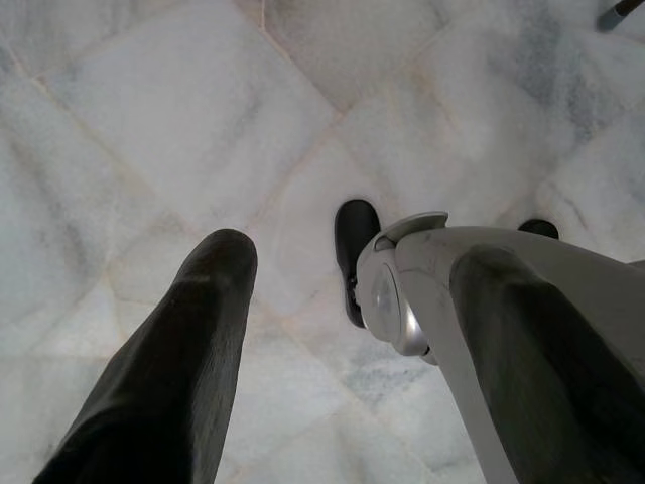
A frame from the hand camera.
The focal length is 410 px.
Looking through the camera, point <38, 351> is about 65.9cm away.
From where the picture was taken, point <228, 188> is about 62.5cm away.
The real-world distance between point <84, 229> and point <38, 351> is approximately 21.5cm.
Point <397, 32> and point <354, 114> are 13.3cm apart.
